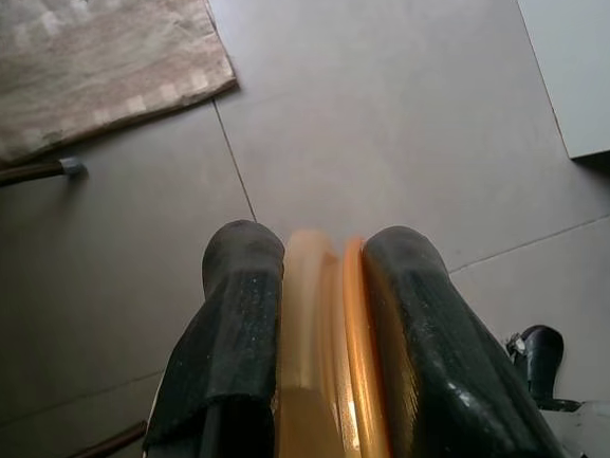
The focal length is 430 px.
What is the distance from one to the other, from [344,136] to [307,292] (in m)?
0.606

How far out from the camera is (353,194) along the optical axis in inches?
26.58

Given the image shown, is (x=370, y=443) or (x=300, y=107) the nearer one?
(x=370, y=443)

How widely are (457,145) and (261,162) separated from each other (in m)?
0.308

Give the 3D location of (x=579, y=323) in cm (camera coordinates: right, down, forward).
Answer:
(44.1, 15.1, 69.2)

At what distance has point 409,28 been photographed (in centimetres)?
66.8

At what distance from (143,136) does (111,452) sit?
48.7 centimetres

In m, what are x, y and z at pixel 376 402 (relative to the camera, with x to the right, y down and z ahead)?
(0.012, 0.029, 0.072)

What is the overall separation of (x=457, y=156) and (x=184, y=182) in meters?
0.431

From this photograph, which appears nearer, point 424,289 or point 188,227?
point 424,289

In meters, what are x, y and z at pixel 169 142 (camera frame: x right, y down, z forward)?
(-0.214, -0.136, 0.668)

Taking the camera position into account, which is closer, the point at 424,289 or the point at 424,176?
the point at 424,289

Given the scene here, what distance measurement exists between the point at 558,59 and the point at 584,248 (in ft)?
0.962

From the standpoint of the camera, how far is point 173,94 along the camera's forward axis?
65.8 cm

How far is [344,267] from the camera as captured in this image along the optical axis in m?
0.097

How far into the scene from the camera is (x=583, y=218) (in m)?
0.687

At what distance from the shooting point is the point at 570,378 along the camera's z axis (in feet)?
2.278

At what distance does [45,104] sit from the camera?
0.652 metres

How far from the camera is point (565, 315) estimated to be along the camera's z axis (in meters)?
0.691

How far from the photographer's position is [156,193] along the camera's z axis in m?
0.671

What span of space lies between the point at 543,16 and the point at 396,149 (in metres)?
0.278
